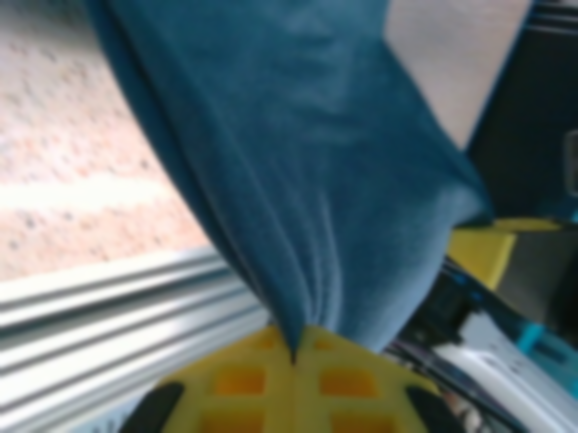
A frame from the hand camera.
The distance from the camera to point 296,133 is 20.5 cm.
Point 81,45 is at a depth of 15.3 cm.
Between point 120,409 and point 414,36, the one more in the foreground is point 120,409.
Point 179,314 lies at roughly 27.6 cm from the camera.
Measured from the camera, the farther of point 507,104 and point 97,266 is point 507,104.
